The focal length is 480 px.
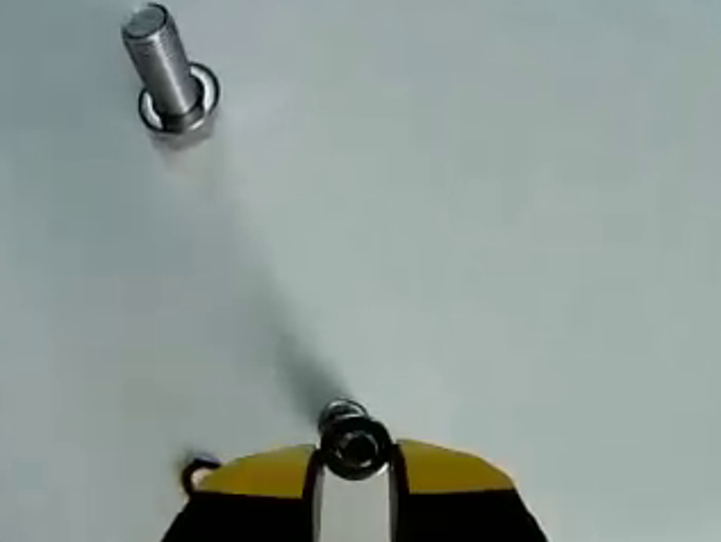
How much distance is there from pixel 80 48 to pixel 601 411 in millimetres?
312

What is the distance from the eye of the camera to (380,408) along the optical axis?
18.2 cm

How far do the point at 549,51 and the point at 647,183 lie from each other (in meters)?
0.09

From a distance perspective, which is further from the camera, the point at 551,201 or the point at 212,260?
the point at 551,201

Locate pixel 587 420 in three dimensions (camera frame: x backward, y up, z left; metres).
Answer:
(-0.188, -0.067, -0.100)

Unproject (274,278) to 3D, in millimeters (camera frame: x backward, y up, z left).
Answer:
(-189, -3, 34)

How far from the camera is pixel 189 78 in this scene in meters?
0.17

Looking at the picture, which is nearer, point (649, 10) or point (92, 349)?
point (92, 349)

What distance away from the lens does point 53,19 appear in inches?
8.12

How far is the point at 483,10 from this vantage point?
0.23m

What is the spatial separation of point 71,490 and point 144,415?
0.168ft

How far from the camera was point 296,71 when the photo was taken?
0.21 m

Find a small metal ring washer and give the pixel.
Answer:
(353, 442)

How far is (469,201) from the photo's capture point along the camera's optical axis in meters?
0.20

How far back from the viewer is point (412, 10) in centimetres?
22.7

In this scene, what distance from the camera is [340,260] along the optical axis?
193 millimetres

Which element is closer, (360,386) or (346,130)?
(360,386)

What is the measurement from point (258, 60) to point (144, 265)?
11.0cm
